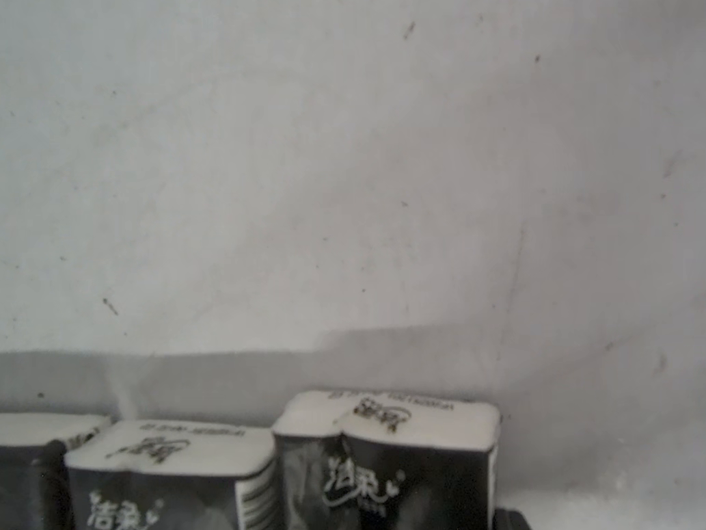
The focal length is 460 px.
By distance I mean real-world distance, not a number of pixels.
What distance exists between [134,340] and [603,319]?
0.11 meters

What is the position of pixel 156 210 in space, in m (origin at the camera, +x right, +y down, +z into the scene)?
(-0.044, -0.011, 0.115)

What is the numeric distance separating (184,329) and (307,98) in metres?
0.06

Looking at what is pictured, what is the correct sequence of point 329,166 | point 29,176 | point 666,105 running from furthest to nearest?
point 29,176
point 329,166
point 666,105

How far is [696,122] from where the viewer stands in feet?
0.25

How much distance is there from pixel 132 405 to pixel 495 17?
0.12m

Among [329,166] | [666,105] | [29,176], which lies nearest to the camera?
[666,105]

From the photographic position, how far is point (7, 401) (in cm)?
14.0

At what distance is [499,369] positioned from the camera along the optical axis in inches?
3.80

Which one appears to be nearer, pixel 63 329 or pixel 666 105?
pixel 666 105

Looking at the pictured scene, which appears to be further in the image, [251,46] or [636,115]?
[251,46]

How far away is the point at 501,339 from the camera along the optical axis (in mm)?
95

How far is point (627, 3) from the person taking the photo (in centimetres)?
7.8

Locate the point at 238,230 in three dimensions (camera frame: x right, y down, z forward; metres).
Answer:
(-0.024, -0.007, 0.110)

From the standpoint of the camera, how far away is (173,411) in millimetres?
124

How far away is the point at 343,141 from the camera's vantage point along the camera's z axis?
0.10 metres

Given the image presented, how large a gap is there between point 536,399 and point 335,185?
0.202 feet

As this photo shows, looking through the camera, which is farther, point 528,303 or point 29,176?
point 29,176

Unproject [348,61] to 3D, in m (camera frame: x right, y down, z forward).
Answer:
(0.000, -0.039, 0.096)

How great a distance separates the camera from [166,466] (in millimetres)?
101

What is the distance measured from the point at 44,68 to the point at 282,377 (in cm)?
8.5

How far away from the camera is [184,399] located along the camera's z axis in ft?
0.40

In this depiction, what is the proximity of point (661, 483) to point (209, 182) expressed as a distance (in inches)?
4.61
